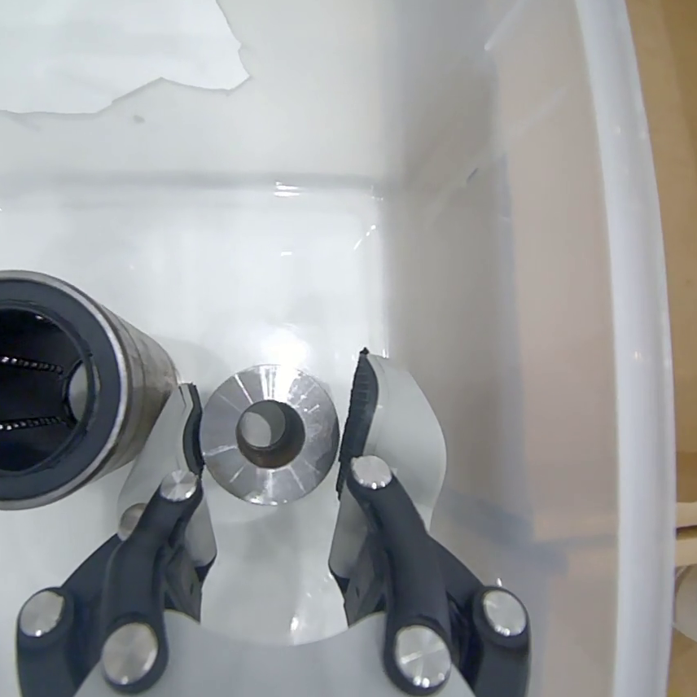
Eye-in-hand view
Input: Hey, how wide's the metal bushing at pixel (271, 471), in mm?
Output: 37 millimetres
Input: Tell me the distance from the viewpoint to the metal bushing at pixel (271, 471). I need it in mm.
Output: 102 millimetres
